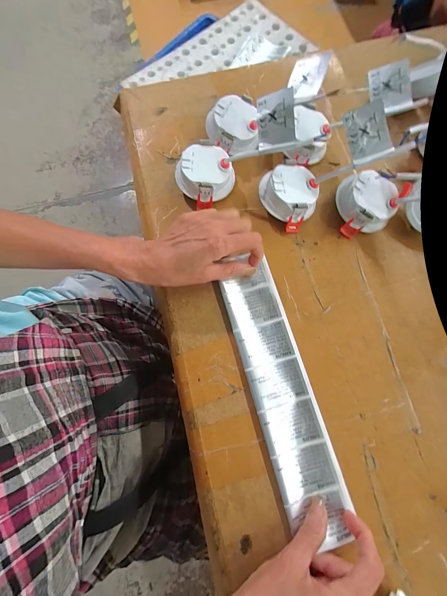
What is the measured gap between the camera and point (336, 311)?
0.299m

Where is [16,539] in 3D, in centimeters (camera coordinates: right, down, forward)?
(-11.8, 13.8, 15.2)

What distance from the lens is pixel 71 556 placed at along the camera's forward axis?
0.607 feet

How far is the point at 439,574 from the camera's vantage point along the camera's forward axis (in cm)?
24.0

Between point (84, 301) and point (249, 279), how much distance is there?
0.803ft

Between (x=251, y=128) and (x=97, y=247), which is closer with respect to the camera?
(x=97, y=247)

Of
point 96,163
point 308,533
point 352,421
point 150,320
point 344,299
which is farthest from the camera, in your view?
point 96,163

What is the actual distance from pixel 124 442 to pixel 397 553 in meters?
0.286

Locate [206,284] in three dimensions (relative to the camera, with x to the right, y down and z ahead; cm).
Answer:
(-1.9, -1.5, 30.3)

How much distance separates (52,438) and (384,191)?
1.290ft

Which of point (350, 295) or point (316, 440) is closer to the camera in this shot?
point (316, 440)

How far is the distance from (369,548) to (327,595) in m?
0.050

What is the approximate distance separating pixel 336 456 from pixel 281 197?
0.903 feet

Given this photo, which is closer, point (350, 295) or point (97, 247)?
point (97, 247)

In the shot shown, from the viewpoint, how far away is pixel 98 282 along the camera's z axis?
0.421 metres

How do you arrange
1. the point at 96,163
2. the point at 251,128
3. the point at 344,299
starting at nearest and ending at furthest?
the point at 344,299 → the point at 251,128 → the point at 96,163

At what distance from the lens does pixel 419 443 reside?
0.875 feet

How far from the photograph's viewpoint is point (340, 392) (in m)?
0.277

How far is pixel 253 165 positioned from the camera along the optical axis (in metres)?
0.349

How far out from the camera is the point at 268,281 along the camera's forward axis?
0.306 meters

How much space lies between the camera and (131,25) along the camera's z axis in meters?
1.579

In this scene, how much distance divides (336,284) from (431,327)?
0.112 meters

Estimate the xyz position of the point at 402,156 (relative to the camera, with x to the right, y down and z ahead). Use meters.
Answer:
(0.238, -0.189, 0.357)
